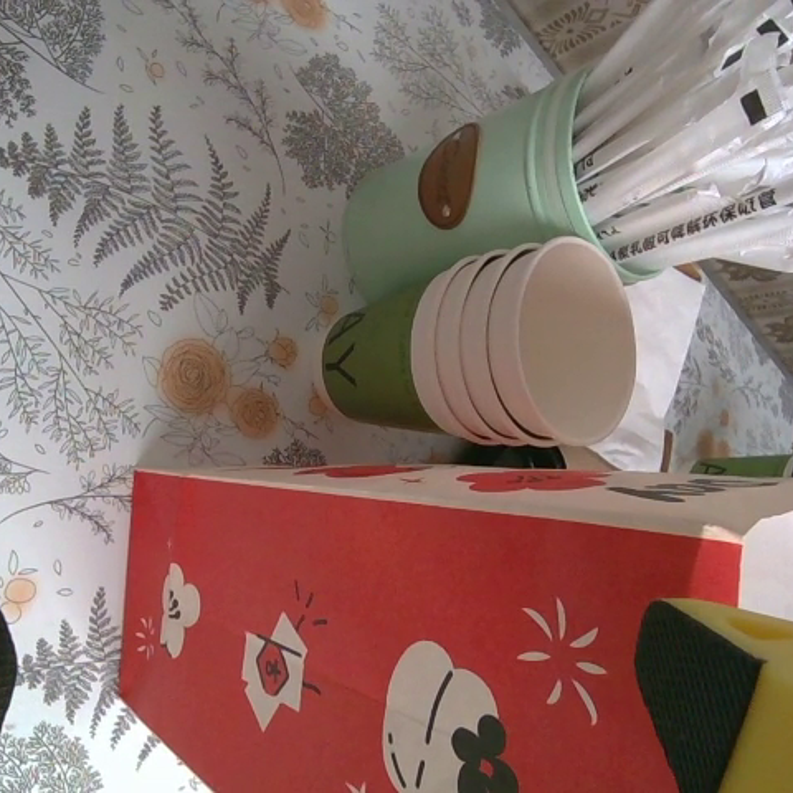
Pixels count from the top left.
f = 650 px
With respect to the gripper, is the gift bag at (362,628) located on the left or on the right? Pretty sure it's right.
Could you estimate how far the gift bag at (362,628) is from the camera? Maybe 0.174 m.
